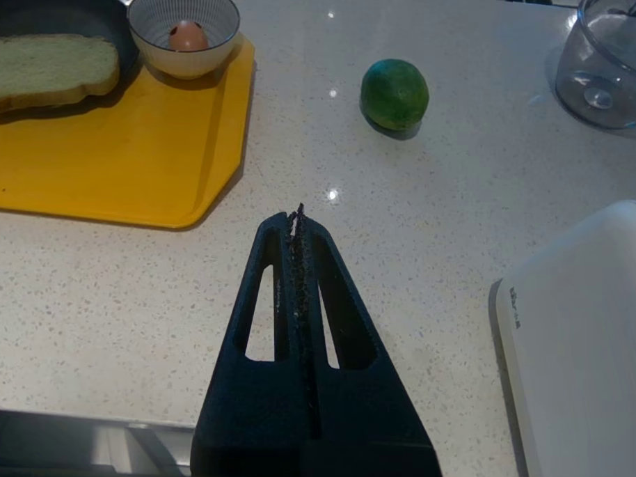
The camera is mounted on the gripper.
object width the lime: 2.8 inches
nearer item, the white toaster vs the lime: the white toaster
